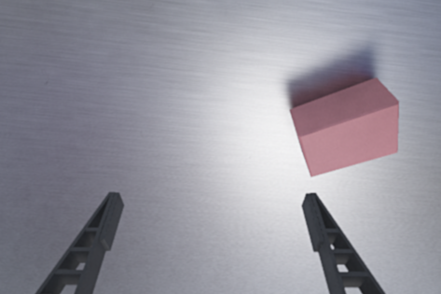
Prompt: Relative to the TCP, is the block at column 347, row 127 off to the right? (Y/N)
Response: Y

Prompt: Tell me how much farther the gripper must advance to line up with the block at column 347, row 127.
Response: In the pointing direction, the distance still to close between the jaws and the block at column 347, row 127 is 59 millimetres.

